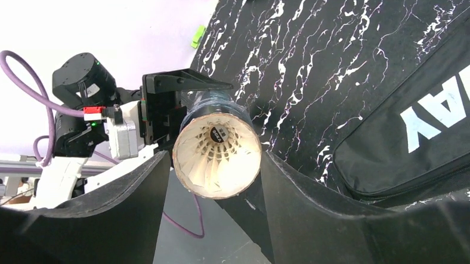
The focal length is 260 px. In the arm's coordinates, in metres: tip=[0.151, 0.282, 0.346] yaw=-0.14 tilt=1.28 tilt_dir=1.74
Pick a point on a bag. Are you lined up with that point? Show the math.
Bag: pixel (404, 153)
Going straight down, the gripper lands at: (379, 182)
Offset right in the picture ≈ 0.033 m
Offset up in the picture ≈ 0.037 m
Picture right, in the arm's axes = (cos(yaw), sin(yaw)) = (cos(-0.14), sin(-0.14)) = (0.990, -0.140)
Picture up, in the arm's axes = (-sin(yaw), cos(yaw)) = (0.140, 0.990)
Move = offset right · picture right + offset up · picture up = 0.033 · (0.990, -0.140) + 0.037 · (0.140, 0.990) = (0.038, 0.032) m
Goal = tip + move = (0.151, 0.282) + (0.038, 0.032) = (0.189, 0.314) m
Length of the move = √(0.038² + 0.032²) = 0.050 m
Lined up (within 0.02 m)? 0.050 ≥ 0.02, so no
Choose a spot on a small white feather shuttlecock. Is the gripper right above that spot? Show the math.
Small white feather shuttlecock: pixel (218, 145)
Going straight down, the gripper lands at: (379, 182)
Offset right in the picture ≈ -0.046 m
Offset up in the picture ≈ 0.021 m
Picture right, in the arm's axes = (cos(yaw), sin(yaw)) = (cos(-0.14), sin(-0.14)) = (0.990, -0.140)
Picture up, in the arm's axes = (-sin(yaw), cos(yaw)) = (0.140, 0.990)
Move = offset right · picture right + offset up · picture up = -0.046 · (0.990, -0.140) + 0.021 · (0.140, 0.990) = (-0.043, 0.027) m
Goal = tip + move = (0.151, 0.282) + (-0.043, 0.027) = (0.108, 0.309) m
Length of the move = √((-0.043)² + 0.027²) = 0.051 m
Lined up (within 0.02 m)? 0.051 ≥ 0.02, so no
